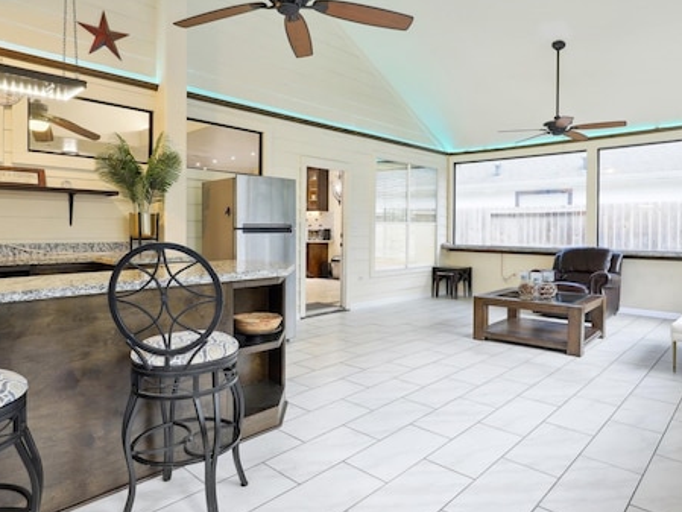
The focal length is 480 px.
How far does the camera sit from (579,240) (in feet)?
23.3

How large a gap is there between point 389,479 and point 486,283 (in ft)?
20.0

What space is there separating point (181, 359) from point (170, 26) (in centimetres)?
369

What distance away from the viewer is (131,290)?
2102 millimetres

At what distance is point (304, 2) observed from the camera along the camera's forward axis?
101 inches

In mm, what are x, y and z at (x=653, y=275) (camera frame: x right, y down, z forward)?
(4190, 259, 6311)

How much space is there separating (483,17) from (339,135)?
2412mm

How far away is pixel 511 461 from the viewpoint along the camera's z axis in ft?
8.17

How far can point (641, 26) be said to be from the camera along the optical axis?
4687 millimetres

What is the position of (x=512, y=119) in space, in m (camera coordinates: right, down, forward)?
(2.54, -2.03, 6.95)

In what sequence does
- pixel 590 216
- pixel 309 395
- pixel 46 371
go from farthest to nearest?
1. pixel 590 216
2. pixel 309 395
3. pixel 46 371

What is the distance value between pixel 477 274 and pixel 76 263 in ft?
20.0

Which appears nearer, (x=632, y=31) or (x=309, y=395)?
(x=309, y=395)

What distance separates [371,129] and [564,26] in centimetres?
293

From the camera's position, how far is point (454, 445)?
8.76 feet

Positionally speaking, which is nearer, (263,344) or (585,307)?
(263,344)

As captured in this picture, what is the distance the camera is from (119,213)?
450 cm

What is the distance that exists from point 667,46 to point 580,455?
15.1 ft

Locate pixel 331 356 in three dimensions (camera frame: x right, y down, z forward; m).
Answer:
(-0.08, 0.93, 4.52)

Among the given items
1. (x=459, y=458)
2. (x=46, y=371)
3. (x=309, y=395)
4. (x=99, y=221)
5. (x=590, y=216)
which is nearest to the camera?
(x=46, y=371)

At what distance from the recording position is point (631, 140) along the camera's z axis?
21.2 ft

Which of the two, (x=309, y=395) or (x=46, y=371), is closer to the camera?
(x=46, y=371)

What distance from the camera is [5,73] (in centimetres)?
270
